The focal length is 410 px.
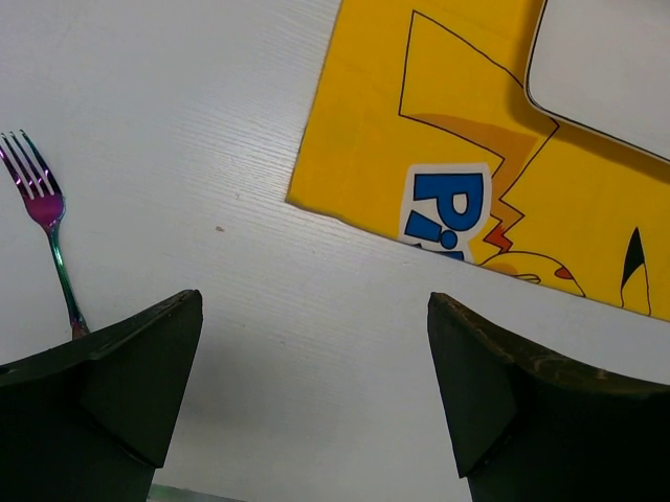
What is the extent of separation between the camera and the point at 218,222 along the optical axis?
32.7 centimetres

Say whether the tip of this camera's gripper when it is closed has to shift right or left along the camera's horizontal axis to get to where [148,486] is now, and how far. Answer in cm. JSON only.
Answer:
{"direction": "left", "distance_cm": 4.2}

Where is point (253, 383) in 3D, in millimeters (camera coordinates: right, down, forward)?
(-60, 105, 334)

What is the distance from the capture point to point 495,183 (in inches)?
14.46

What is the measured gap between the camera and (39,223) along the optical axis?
30.3 cm

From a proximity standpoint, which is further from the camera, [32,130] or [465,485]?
[32,130]

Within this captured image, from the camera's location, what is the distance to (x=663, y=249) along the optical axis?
403 millimetres

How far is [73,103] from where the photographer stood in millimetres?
306

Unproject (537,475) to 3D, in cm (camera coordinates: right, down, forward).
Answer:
(3.8, 4.0, 7.4)

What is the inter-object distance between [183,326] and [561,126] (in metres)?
0.39

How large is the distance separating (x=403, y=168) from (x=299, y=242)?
0.356ft

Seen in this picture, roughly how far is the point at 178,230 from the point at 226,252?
0.04m

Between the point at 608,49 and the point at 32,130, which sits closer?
the point at 32,130

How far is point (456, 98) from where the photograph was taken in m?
0.36

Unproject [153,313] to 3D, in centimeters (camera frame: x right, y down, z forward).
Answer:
(-5.0, 1.7, 11.7)

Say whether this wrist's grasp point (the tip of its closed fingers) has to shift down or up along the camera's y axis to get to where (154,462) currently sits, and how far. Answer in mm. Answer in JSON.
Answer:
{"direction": "down", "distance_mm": 40}

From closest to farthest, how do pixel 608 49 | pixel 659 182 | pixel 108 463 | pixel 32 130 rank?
1. pixel 108 463
2. pixel 32 130
3. pixel 608 49
4. pixel 659 182

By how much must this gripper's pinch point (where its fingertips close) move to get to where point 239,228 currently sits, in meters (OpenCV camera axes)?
(-0.065, -0.038, 0.180)

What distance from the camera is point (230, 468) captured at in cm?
33.2

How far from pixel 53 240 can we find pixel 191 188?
107 millimetres

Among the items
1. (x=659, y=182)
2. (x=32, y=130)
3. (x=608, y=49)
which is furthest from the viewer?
(x=659, y=182)

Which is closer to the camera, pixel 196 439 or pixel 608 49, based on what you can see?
pixel 196 439

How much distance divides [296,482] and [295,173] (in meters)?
0.26

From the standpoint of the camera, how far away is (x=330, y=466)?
34.7cm

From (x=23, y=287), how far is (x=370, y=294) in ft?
0.88

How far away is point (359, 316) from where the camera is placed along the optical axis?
349 mm

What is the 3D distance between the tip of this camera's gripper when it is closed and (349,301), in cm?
20.0
